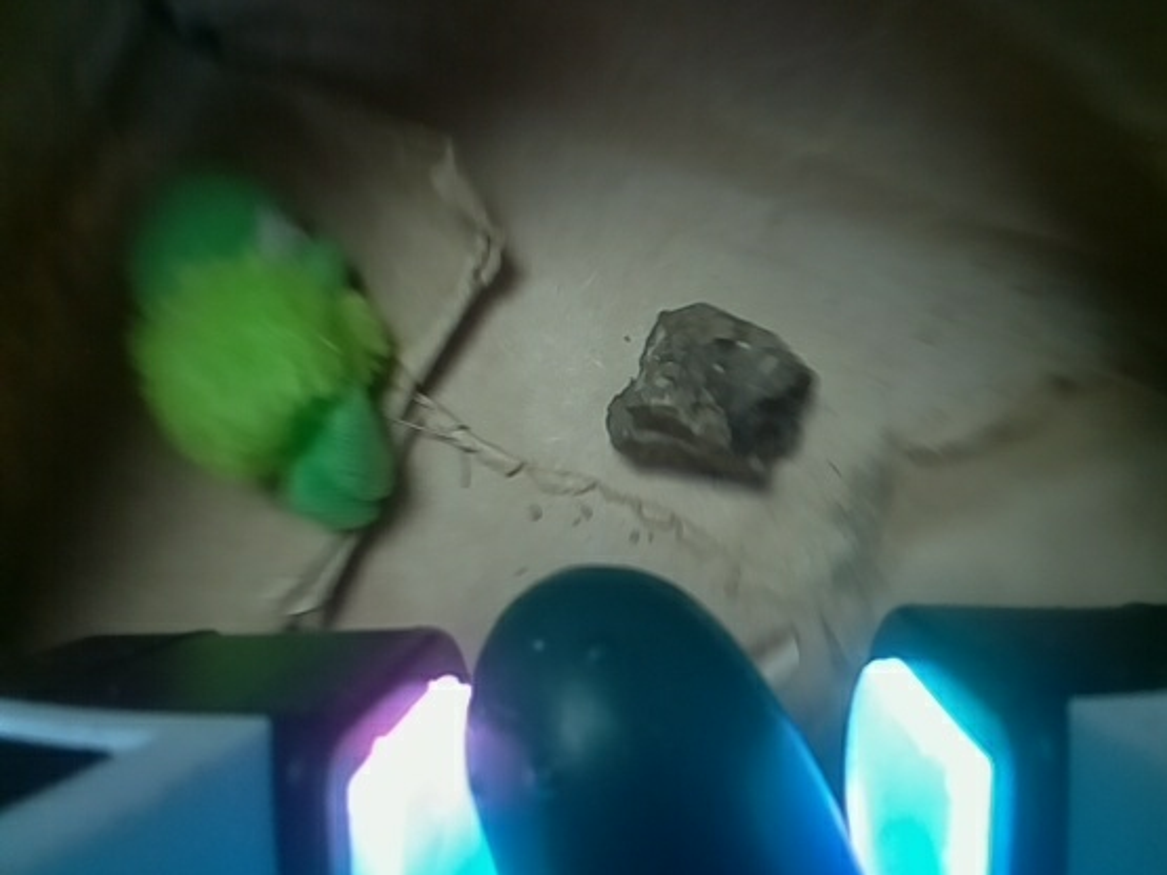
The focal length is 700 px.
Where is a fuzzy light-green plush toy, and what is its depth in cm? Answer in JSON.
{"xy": [259, 352], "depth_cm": 11.9}
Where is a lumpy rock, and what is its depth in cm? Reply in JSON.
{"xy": [718, 398], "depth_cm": 12.1}
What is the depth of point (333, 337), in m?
0.13
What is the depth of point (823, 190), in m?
0.14
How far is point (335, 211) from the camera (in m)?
0.15
